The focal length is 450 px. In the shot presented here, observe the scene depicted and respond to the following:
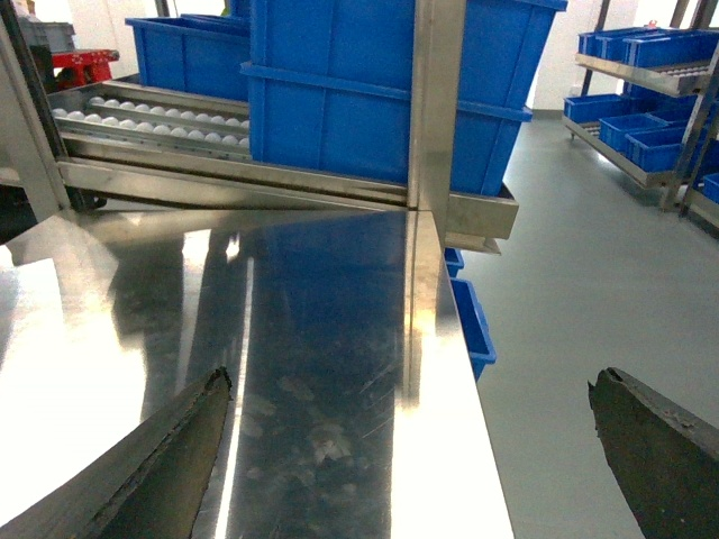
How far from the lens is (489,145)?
761 mm

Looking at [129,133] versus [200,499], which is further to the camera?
[129,133]

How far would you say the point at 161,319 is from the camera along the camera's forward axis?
47.5cm

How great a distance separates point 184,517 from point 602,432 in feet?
0.281

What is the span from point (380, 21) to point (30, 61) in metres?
0.519

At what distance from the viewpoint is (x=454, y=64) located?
618 mm

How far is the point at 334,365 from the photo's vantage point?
1.362 feet

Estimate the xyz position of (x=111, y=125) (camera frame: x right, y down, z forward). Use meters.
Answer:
(-0.523, -0.314, 0.908)

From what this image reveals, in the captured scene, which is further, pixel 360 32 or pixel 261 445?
pixel 360 32

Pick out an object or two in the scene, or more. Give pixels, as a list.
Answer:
- blue crate (469, 325)

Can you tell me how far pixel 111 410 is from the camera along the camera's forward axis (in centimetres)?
36.5

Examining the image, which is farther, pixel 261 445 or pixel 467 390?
pixel 467 390

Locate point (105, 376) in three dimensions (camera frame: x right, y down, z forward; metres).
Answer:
(-0.236, 0.088, 0.399)

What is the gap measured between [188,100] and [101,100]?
0.645 feet

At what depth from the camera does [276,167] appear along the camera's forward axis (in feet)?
2.507

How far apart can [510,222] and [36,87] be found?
2.584 feet

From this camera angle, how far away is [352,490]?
30.3 cm

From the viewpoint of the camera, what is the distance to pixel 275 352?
43.2 centimetres
